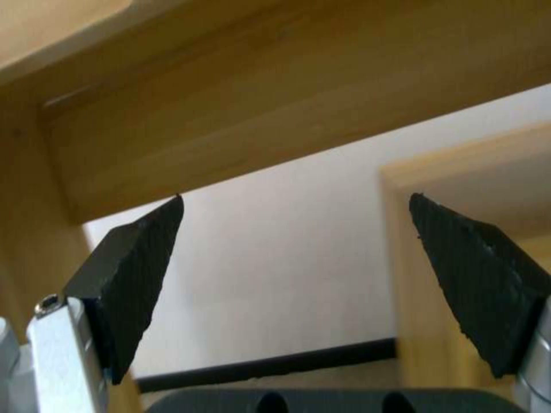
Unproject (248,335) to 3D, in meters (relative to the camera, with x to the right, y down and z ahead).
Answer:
(-0.089, 0.327, 0.909)

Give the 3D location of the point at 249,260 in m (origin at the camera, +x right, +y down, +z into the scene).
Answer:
(-0.081, 0.134, 0.855)

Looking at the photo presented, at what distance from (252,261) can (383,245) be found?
38.2cm

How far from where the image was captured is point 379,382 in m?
0.764

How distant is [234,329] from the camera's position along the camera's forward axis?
0.913 metres

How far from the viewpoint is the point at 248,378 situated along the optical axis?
0.929 meters

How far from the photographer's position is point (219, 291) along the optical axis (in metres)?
0.890

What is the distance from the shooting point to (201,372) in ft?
3.146

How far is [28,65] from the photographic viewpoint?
0.555ft

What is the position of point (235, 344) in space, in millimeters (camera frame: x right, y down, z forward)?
(-136, 354, 923)

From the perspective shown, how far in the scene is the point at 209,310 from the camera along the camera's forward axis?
35.77 inches

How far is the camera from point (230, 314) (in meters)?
0.902

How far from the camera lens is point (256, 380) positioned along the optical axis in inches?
35.96
